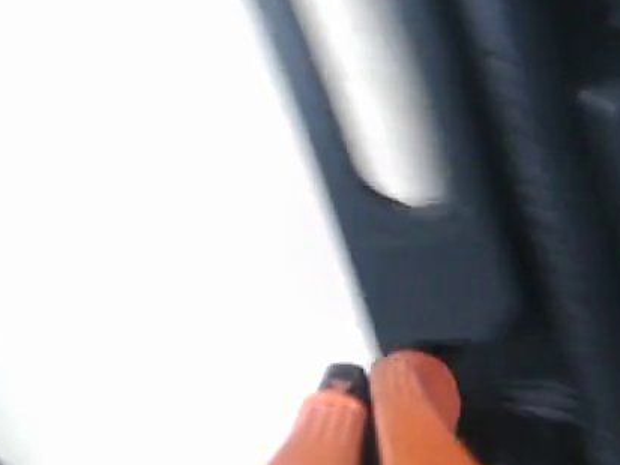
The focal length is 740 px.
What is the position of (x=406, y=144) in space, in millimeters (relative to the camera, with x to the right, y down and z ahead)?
(19, -18, 148)

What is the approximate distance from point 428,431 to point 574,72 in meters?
0.07

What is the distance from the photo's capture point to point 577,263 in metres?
0.13

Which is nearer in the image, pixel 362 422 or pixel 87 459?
pixel 362 422

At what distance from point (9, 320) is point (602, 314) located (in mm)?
231

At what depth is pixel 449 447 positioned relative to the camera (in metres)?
0.09

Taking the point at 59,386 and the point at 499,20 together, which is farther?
the point at 59,386

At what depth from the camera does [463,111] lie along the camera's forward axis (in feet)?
0.43

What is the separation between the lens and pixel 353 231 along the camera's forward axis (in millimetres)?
156

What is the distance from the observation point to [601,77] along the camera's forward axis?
0.12 m

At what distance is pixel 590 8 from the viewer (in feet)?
0.37

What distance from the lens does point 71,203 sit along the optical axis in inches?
9.69

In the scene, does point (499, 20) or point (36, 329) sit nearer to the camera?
point (499, 20)

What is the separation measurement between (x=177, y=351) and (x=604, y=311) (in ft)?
0.51

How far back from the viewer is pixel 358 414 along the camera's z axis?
97 mm

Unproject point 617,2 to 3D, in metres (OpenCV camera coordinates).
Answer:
(0.048, -0.036, 0.111)
